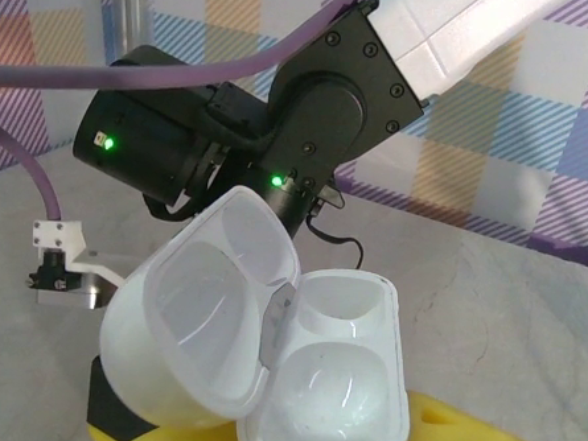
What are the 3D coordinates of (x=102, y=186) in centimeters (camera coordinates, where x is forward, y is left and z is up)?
(64.0, 23.1, 4.1)

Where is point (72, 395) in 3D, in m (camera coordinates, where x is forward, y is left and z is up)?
(0.370, 0.157, -0.124)

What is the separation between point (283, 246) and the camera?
0.10 meters

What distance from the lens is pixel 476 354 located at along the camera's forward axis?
0.45 m

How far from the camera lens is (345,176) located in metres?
0.78

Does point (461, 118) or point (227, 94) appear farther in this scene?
point (461, 118)

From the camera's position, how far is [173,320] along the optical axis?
2.67 inches

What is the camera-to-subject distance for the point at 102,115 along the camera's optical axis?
25.9 cm

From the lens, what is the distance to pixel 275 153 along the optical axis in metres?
0.25

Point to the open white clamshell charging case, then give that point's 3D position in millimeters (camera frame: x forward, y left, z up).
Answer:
[327, 396], at (72, -5, -25)

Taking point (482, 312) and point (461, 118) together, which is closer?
point (482, 312)

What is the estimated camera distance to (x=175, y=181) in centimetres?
27.0

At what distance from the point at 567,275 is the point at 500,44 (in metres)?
0.44

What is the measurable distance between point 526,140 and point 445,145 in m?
0.10

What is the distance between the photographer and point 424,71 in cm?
23.3

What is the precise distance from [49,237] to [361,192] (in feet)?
1.79

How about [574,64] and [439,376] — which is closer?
[439,376]

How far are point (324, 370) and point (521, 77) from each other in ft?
2.13
